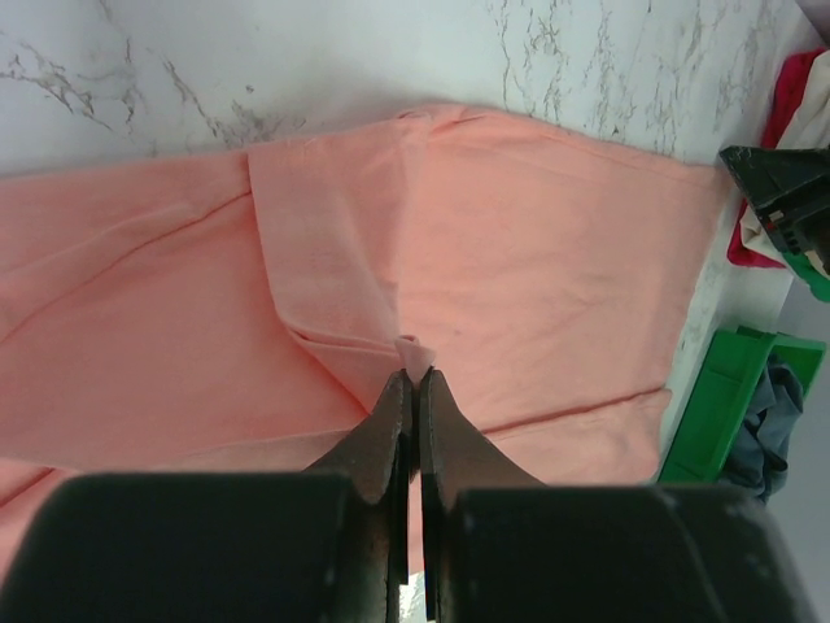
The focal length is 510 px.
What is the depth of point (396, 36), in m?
0.247
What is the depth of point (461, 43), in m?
0.270
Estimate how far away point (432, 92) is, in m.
0.269
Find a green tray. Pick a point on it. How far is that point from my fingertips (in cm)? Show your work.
Where the fingertips would meet: at (416, 377), depth: about 14.9 cm
Green tray: at (735, 357), depth: about 58.1 cm
Forward = object depth - fingertip depth = 58.1 - 14.9 = 43.2 cm
Right of the fingertips: about 36.3 cm
Down from the fingertips: about 3.2 cm
Straight-line distance = sqrt(forward^2 + right^2 + down^2) = sqrt(43.2^2 + 36.3^2 + 3.2^2) = 56.5 cm
